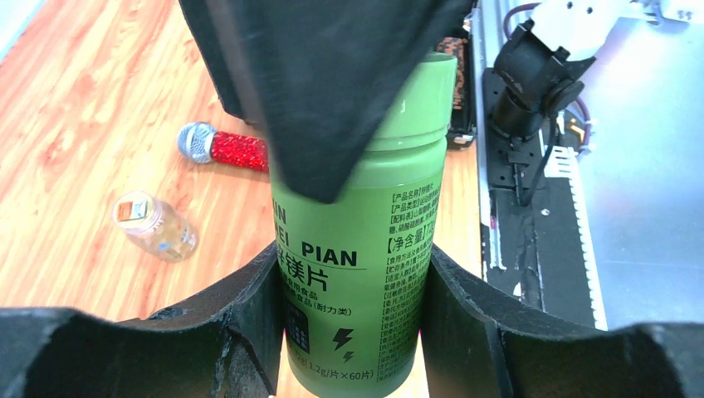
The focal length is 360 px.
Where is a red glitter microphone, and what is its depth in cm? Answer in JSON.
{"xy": [208, 145], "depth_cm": 42.7}
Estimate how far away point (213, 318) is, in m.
0.067
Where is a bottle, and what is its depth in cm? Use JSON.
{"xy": [355, 242], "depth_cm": 8.8}
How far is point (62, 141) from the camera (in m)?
0.474
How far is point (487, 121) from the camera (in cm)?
48.5
